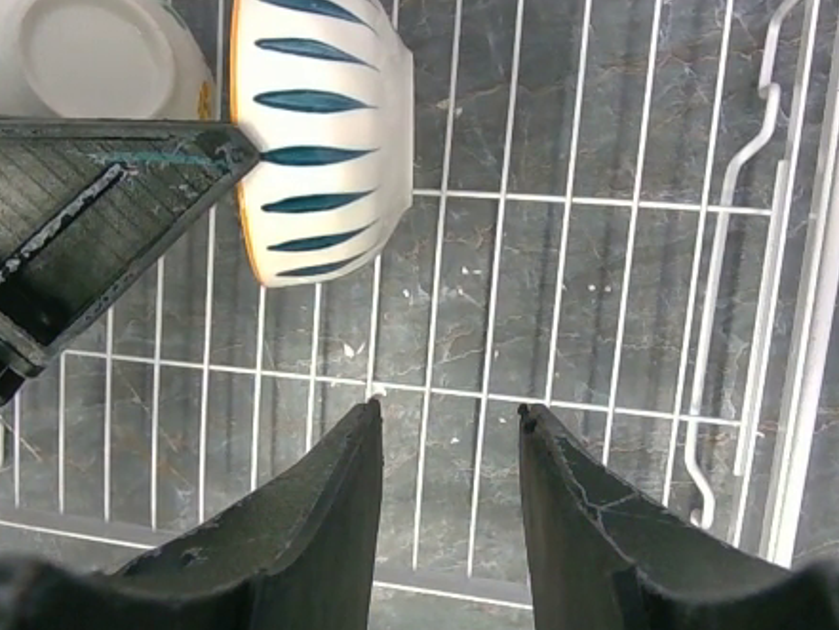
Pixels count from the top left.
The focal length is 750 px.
- How far to the left or right of where the gripper is pointing is the small round white ceramic bowl near (x=320, y=65)? Reply in plain English.
- The side-to-side move that centers the gripper on the small round white ceramic bowl near (x=320, y=65) is 38 millimeters to the left.
- How far forward is the small round white ceramic bowl near (x=320, y=65), measured from the fingertips along where the gripper points? Reply in plain English.
- Moving straight along its axis, the tool tip reaches the level of the small round white ceramic bowl near (x=320, y=65) after 117 millimeters.
